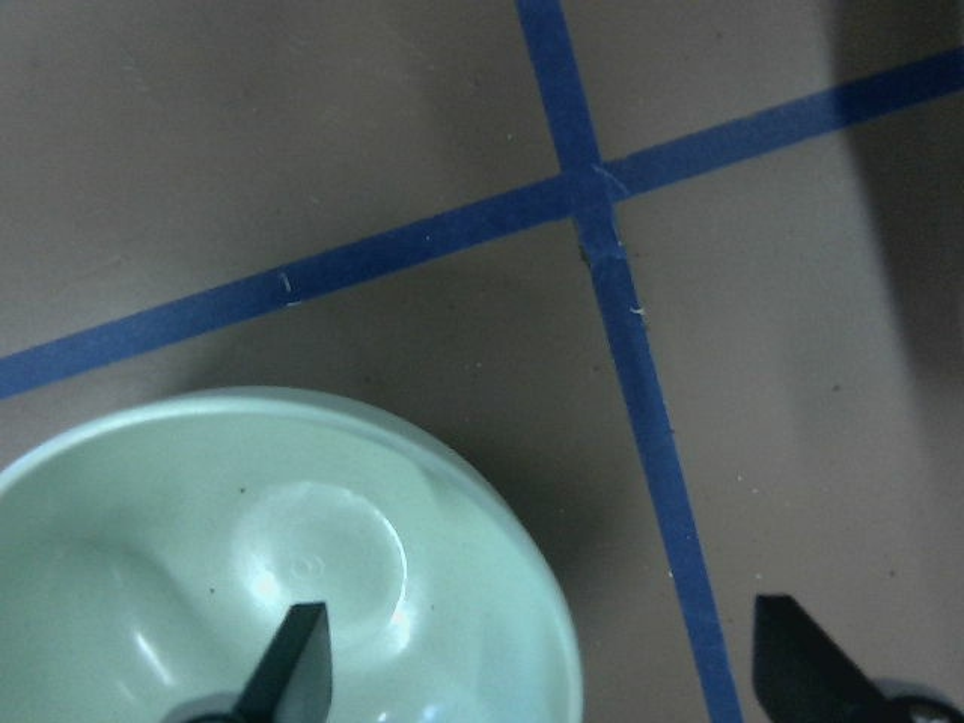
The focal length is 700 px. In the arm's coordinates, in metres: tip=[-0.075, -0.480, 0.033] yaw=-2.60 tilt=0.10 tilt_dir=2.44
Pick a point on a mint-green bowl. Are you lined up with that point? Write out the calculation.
Mint-green bowl: pixel (166, 527)
Where the gripper would land: (536, 613)
Error right in the image ≈ -0.095 m
Error up in the image ≈ 0.011 m
Image right, in the arm's axes = (cos(yaw), sin(yaw)) = (cos(-2.60), sin(-2.60)) = (-0.857, -0.516)
Image up, in the arm's axes = (-sin(yaw), cos(yaw)) = (0.516, -0.857)
Move = error right * image right + error up * image up = -0.095 * (-0.857, -0.516) + 0.011 * (0.516, -0.857) = (0.087, 0.040) m
New position = tip + move = (-0.075, -0.480) + (0.087, 0.040) = (0.012, -0.440) m
Length of the move = sqrt(0.087^2 + 0.040^2) = 0.096 m
Lined up (within 0.02 m)? 0.096 >= 0.02, so no
